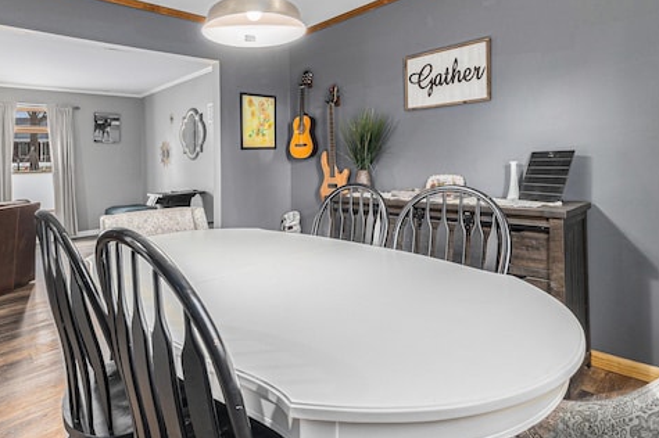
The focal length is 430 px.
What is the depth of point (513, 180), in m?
2.44
